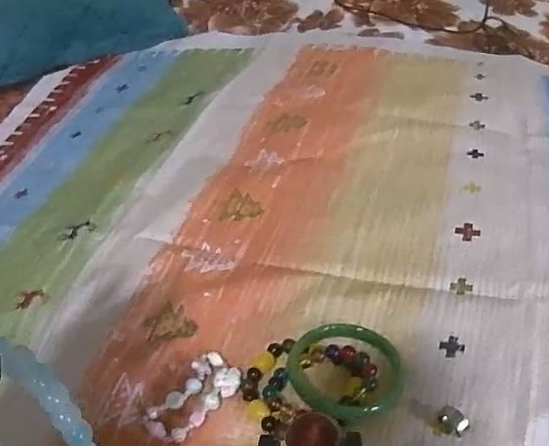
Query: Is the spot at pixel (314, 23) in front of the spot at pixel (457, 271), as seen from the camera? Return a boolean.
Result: False
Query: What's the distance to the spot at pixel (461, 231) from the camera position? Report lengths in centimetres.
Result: 39.6
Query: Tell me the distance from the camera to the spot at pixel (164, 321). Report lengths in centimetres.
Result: 36.3
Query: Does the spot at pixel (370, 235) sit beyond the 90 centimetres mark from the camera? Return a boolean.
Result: False
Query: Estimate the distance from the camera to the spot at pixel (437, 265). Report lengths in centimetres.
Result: 37.3
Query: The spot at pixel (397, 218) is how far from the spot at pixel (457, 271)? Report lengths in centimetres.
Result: 7.3
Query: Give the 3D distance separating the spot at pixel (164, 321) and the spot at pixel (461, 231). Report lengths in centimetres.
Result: 23.5
